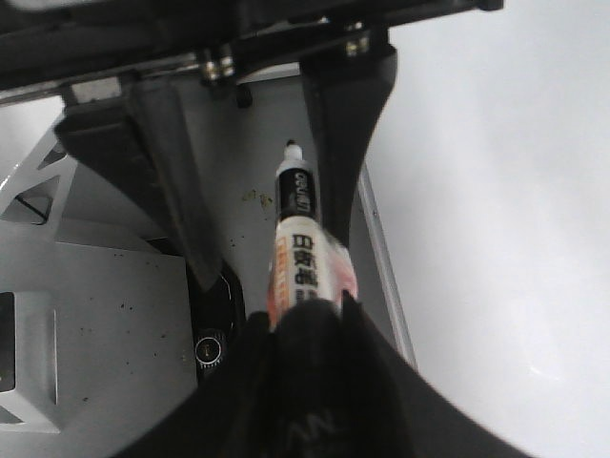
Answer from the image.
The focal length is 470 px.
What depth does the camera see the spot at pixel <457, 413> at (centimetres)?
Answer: 7.0cm.
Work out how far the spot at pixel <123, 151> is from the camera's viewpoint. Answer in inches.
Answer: Looks like 5.5in.
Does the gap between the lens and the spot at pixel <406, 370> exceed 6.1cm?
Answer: Yes
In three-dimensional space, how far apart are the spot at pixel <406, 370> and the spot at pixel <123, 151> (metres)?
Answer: It comes to 0.102m.
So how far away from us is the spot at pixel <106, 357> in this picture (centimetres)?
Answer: About 63.1cm.
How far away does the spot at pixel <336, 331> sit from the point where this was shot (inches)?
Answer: 4.0in or so.
